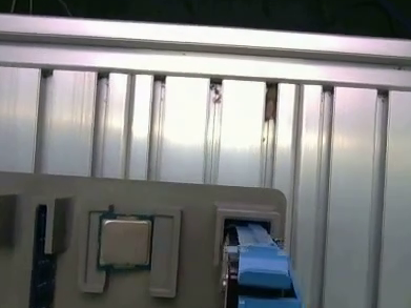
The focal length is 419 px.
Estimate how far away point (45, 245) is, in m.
0.26
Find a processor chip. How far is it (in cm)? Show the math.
Position in the image: (125, 241)
Edge pixels: (125, 217), (125, 268)
Size in pixels = 268 - 217 = 51 px
Physical size ≈ 3.4 cm
Depth = focal length · physical size / size in pixels = 419 · 3.4 / 51 = 27.9 cm
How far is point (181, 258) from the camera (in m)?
0.28
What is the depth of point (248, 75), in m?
0.30
